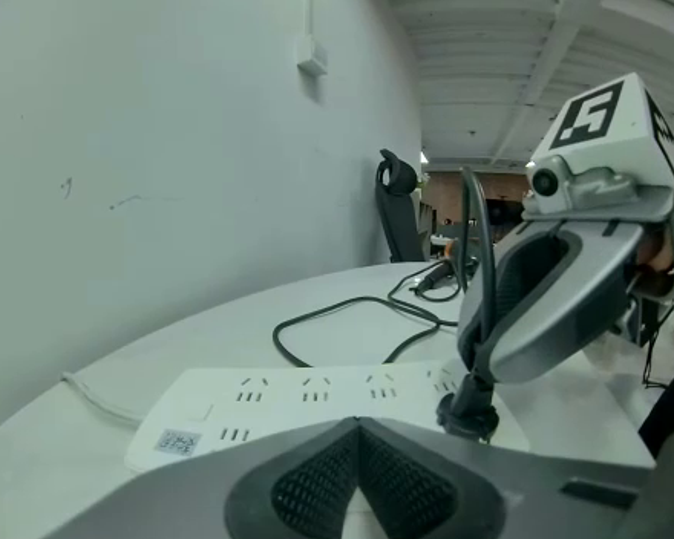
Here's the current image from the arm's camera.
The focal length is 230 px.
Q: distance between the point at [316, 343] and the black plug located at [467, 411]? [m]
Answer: 0.177
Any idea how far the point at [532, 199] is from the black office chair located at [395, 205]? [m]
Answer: 0.816
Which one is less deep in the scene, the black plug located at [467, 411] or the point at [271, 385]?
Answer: black plug located at [467, 411]
